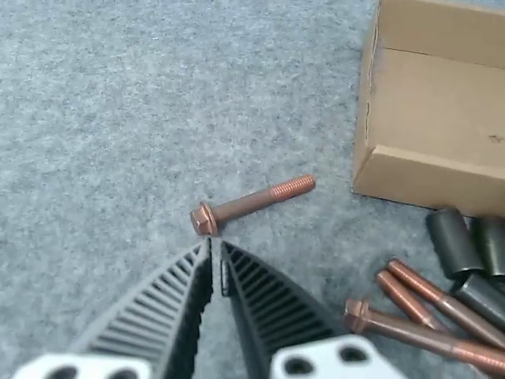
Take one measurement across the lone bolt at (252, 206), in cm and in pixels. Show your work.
Physical size: about 6.7 cm
Endpoints: (193, 223), (307, 192)
Size in pixels = sqrt((307 - 193)^2 + (223 - 192)^2) = 118 px
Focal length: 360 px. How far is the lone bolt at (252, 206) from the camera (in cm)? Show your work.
Distance = focal length * physical size / size in pixels = 360 * 6.7 / 118 = 20.4 cm
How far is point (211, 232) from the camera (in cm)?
18.2
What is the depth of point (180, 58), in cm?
25.6
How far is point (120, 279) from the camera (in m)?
0.178
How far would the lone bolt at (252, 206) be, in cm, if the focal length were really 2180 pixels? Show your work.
Distance = focal length * physical size / size in pixels = 2180 * 6.7 / 118 = 123.8 cm
